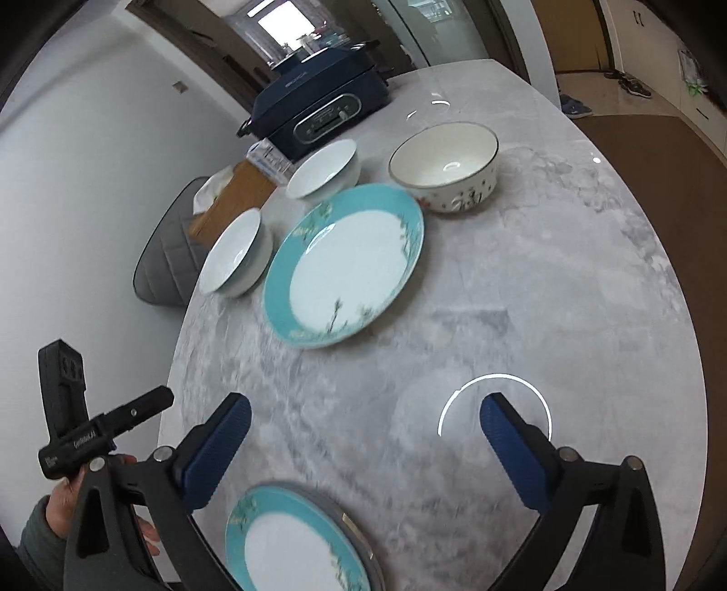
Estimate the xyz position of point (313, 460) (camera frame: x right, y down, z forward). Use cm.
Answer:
(-4.8, 13.6, 23.4)

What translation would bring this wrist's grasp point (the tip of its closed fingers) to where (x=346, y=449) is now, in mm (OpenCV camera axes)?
(-17, 80, 94)

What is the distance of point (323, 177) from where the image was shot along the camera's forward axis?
0.385m

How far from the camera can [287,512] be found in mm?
208

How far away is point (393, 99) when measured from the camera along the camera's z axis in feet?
1.598

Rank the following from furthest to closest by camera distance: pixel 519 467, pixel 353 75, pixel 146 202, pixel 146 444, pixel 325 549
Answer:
pixel 146 202 > pixel 146 444 > pixel 353 75 > pixel 325 549 > pixel 519 467

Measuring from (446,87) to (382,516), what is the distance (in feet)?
2.245

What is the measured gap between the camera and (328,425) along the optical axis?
9.56 inches

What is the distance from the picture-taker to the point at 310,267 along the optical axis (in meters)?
0.344

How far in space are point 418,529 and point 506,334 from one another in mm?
165

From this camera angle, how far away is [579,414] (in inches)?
5.55

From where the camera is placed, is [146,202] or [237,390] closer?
[237,390]

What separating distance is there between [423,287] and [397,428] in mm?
126

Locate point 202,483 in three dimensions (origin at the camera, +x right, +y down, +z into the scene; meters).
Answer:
(-0.051, 0.052, 0.065)

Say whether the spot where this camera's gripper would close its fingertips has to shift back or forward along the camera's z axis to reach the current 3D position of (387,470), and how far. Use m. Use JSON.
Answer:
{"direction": "forward", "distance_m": 0.068}

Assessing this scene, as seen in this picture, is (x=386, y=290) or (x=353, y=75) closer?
(x=386, y=290)

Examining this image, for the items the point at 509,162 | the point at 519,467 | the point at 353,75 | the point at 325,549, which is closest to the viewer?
the point at 519,467

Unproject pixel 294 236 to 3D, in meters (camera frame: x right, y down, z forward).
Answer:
(-0.094, -0.106, 0.355)

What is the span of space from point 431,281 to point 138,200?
3.845 feet

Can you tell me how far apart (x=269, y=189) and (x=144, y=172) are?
0.819 metres

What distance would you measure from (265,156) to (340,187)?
257mm

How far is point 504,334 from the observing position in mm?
196

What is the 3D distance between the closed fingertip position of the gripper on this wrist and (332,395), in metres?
0.135

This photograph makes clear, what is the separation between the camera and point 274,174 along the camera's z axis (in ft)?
1.663

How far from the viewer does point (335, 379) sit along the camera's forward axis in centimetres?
26.1

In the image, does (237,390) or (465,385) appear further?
(237,390)

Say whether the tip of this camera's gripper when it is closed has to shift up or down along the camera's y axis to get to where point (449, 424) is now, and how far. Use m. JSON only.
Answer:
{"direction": "down", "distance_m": 0.044}
